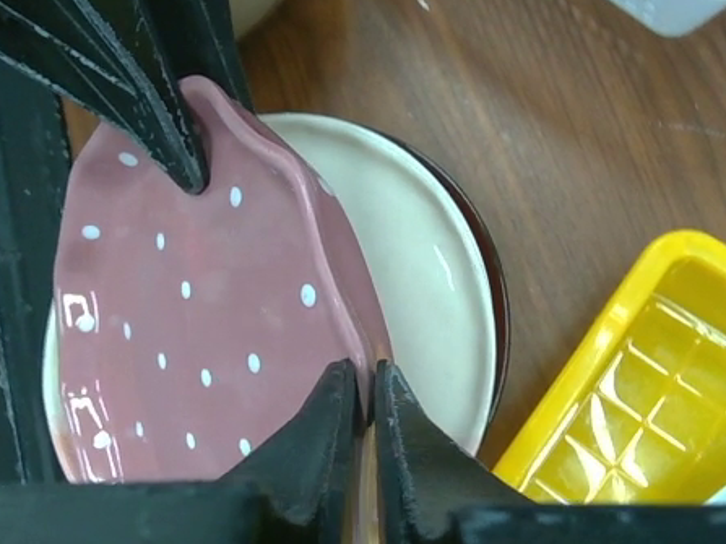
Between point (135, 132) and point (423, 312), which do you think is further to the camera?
point (423, 312)

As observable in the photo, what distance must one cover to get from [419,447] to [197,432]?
0.152m

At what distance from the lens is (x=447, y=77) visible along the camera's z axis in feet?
1.164

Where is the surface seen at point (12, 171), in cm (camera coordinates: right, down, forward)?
(-21.4, -6.1, 39.2)

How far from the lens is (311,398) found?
0.380 ft

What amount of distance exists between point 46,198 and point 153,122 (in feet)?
0.750

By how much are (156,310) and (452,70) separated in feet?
0.698

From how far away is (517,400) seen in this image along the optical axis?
1.035 feet

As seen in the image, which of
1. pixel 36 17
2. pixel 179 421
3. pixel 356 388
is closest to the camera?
pixel 356 388

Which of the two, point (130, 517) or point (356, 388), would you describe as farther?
point (356, 388)

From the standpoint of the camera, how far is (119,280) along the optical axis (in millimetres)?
252

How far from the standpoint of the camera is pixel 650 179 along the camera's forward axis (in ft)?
1.063

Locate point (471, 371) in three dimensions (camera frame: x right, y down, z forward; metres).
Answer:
(0.043, 0.039, 0.250)

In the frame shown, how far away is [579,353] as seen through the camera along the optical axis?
25.6 centimetres

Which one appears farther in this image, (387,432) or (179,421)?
(179,421)

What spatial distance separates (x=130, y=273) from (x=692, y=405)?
259 mm

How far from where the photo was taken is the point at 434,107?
0.353 m

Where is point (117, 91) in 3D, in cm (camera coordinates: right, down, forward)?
(-7.3, -5.4, 19.4)

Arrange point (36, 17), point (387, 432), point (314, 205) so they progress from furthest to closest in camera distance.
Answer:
1. point (36, 17)
2. point (314, 205)
3. point (387, 432)

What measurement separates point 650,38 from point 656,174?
75mm

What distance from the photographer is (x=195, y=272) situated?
0.718ft

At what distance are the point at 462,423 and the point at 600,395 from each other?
0.097 m

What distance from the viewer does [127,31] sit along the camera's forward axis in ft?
0.557
